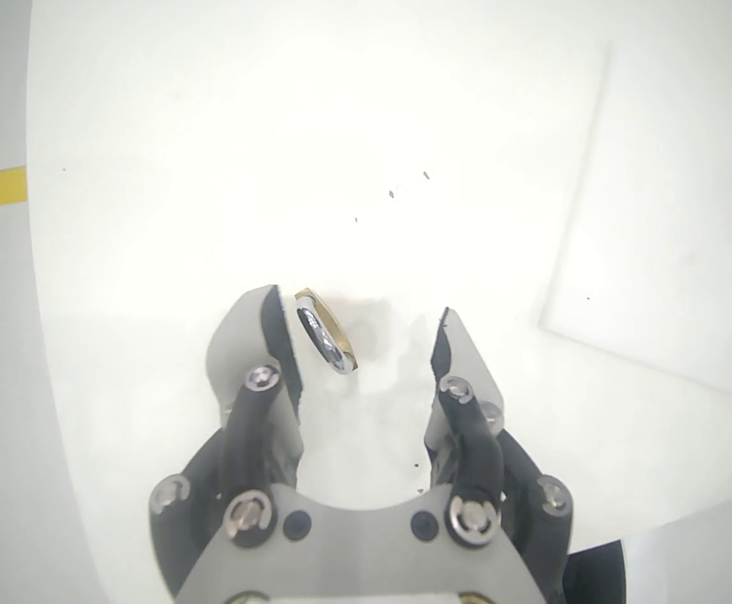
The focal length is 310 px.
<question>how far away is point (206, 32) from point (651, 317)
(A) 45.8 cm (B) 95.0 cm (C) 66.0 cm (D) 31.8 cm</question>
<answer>(D) 31.8 cm</answer>
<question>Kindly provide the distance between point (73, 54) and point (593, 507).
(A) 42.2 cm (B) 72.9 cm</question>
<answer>(A) 42.2 cm</answer>
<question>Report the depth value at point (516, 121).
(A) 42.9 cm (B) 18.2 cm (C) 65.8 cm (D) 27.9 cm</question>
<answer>(B) 18.2 cm</answer>
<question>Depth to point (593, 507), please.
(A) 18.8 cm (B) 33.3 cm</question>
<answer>(A) 18.8 cm</answer>
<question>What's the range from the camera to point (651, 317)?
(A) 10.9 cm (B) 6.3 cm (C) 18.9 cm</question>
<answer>(C) 18.9 cm</answer>
